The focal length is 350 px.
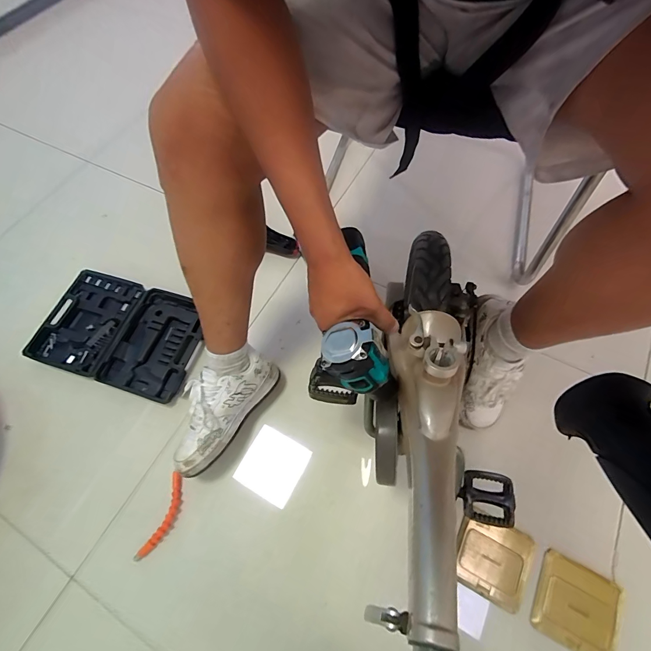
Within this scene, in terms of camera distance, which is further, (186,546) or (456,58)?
(186,546)

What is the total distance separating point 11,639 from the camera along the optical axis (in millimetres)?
627

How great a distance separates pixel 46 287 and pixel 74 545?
27.32 inches

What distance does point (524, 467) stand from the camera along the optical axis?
26.62 inches

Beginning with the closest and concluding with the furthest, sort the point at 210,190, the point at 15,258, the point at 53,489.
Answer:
1. the point at 210,190
2. the point at 53,489
3. the point at 15,258

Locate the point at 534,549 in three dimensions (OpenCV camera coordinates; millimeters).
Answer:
(364, 390, 602)

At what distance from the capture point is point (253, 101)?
31.3cm

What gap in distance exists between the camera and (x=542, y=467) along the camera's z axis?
2.180 feet

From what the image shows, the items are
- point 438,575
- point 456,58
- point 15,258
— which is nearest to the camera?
point 438,575

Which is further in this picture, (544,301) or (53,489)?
(53,489)

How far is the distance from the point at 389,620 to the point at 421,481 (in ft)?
0.40

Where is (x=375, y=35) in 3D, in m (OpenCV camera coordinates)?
(0.055, -0.321, 0.383)

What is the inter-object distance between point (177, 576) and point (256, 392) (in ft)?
1.13

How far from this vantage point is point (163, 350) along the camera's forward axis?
0.79 meters

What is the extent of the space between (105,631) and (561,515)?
0.82 meters

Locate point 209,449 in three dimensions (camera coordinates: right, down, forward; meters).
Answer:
(-0.208, 0.221, 0.619)

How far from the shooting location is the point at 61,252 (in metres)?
0.99

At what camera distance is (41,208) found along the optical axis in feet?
3.37

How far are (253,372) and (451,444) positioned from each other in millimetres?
400

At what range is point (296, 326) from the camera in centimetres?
80.1

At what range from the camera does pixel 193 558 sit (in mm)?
626

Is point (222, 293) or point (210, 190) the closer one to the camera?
point (210, 190)

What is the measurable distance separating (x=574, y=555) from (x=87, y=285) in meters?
1.17
